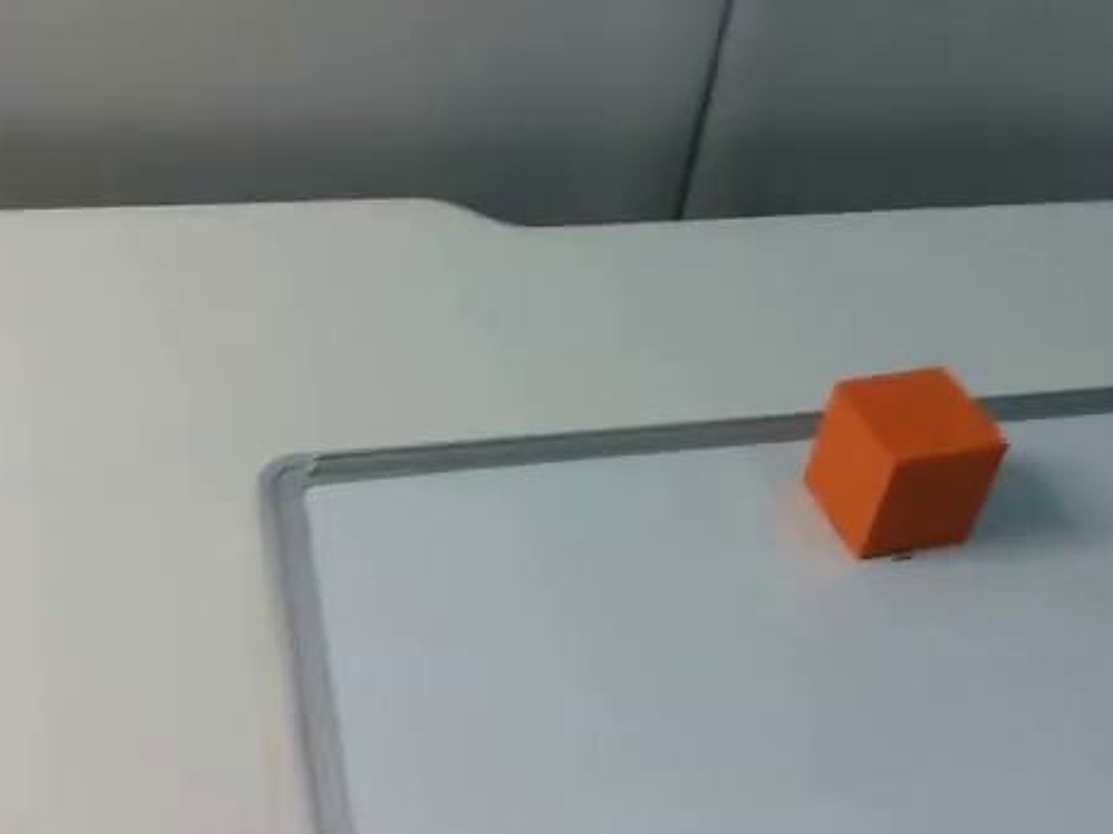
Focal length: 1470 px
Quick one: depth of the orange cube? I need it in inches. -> 21.2 inches
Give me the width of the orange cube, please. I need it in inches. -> 3.1 inches
